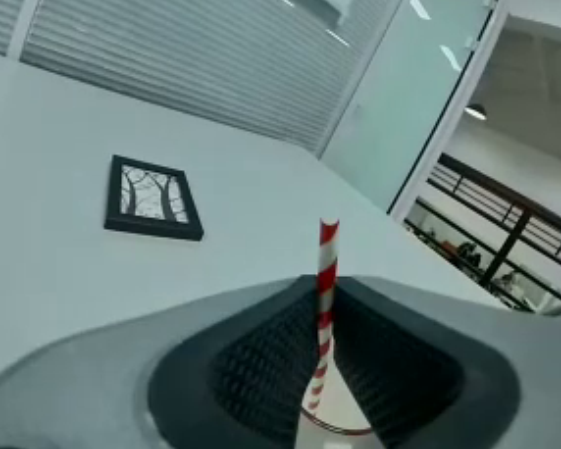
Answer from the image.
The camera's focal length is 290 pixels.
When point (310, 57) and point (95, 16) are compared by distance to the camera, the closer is point (95, 16).
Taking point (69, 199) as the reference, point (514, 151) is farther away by 4469 millimetres.
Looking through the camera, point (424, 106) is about 1561 millimetres away.
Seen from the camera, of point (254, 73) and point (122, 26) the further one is point (254, 73).
